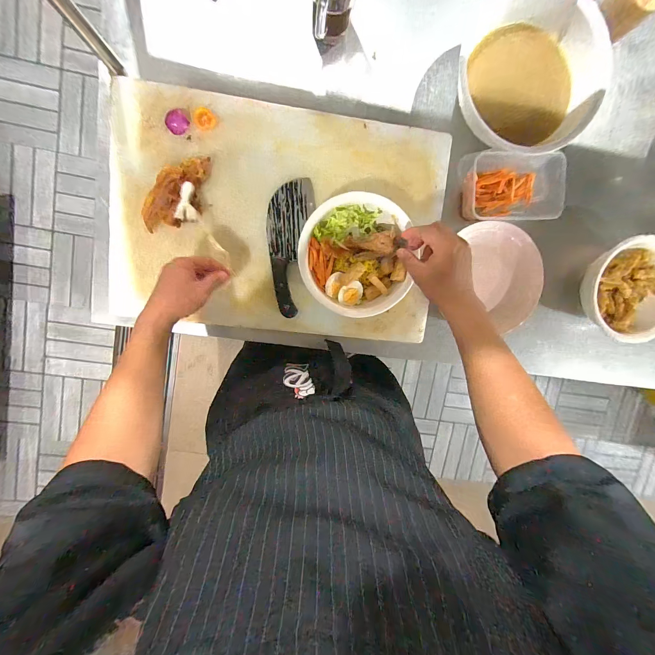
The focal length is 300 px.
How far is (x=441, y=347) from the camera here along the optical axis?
0.642m

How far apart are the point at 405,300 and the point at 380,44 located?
1.549 ft

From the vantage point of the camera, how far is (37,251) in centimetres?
118.5

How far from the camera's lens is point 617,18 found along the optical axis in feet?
1.642

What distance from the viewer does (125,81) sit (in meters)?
0.497

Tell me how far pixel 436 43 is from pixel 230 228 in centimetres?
51.0

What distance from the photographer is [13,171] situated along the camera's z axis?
1139mm

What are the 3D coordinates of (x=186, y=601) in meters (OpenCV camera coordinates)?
(-0.083, 0.162, 0.175)

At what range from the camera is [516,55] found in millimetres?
523

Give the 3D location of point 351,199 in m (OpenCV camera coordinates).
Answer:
(0.040, -0.214, 0.497)

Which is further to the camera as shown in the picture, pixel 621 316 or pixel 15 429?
pixel 15 429

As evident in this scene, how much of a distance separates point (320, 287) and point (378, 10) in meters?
0.512

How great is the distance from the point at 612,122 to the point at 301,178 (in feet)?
2.159

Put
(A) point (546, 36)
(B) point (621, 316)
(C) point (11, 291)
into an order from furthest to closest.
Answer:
1. (C) point (11, 291)
2. (B) point (621, 316)
3. (A) point (546, 36)

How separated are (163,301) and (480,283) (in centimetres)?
59.8

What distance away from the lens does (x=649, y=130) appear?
23.51 inches

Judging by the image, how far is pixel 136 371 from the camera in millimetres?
366

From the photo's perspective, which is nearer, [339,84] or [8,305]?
[339,84]

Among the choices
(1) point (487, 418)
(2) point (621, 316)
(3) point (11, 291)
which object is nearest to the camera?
(1) point (487, 418)

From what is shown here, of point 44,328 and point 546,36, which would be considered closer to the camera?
point 546,36

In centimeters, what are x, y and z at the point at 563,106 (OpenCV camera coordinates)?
(43.7, -40.9, 55.0)

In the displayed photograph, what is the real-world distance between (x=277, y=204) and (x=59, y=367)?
54.71 inches

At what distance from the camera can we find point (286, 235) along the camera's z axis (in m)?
0.549
